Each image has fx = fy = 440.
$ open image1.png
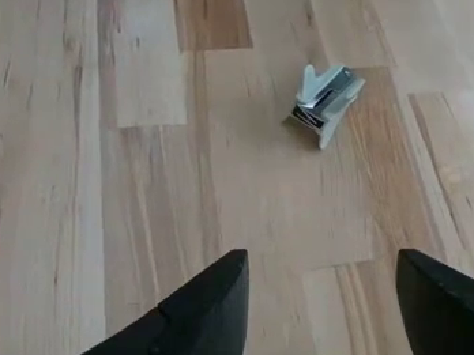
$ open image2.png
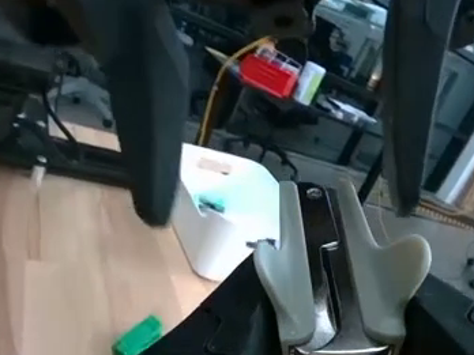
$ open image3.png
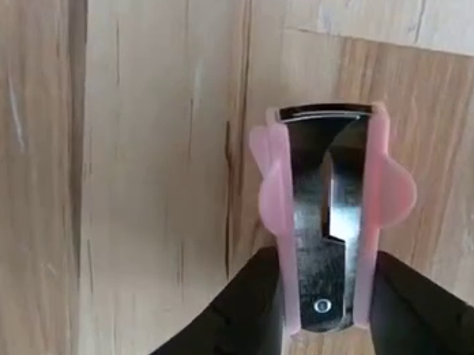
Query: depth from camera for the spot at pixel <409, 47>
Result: ~0.086 metres
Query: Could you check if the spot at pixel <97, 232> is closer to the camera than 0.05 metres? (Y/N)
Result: N
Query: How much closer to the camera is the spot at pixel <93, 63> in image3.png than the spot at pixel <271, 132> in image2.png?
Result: 3.516 metres
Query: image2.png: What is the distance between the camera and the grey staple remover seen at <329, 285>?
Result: ~0.088 metres
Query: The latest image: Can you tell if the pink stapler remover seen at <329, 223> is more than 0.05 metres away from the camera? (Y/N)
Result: Y
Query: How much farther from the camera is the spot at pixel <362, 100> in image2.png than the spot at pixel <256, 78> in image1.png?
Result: 3.805 metres
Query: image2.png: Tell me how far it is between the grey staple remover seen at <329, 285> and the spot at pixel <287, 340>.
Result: ~0.016 metres
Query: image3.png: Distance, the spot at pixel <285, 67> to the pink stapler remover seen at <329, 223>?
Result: ~0.033 metres
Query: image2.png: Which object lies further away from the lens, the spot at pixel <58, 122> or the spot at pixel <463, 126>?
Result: The spot at pixel <463, 126>
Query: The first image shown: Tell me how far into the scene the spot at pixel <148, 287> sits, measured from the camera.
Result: ~0.201 metres
